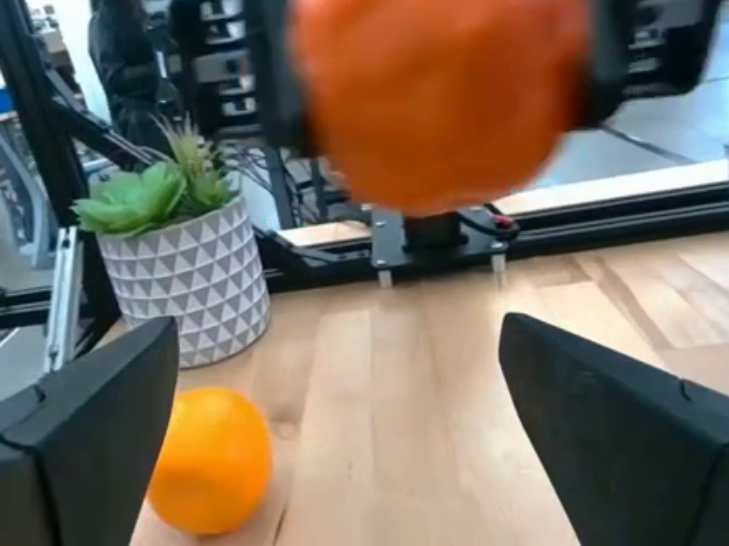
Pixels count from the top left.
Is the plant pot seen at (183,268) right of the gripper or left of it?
left
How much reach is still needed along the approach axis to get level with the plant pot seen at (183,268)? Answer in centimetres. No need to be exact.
29 cm
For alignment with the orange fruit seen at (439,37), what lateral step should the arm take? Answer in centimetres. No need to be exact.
2 cm to the right
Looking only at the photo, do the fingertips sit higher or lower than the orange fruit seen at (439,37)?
lower
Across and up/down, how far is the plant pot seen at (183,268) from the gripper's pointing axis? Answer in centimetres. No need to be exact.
10 cm to the left and 11 cm down
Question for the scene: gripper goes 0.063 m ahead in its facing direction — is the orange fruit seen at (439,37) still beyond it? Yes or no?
no
